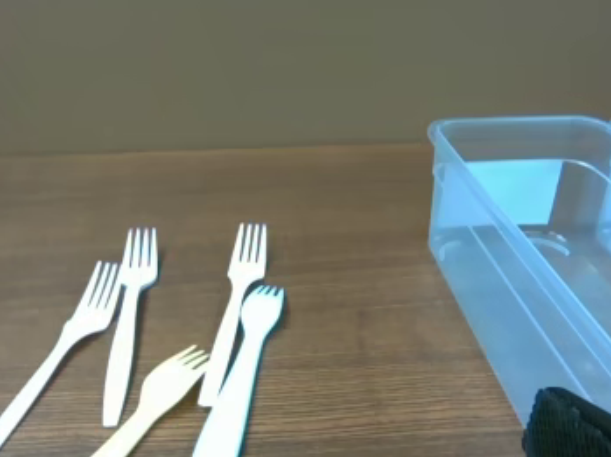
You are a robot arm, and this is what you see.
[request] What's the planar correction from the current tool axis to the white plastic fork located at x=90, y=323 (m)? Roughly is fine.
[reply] Move 0.12 m to the left and 0.16 m down.
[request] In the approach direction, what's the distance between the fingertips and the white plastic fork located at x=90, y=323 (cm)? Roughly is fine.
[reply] 23 cm or so.
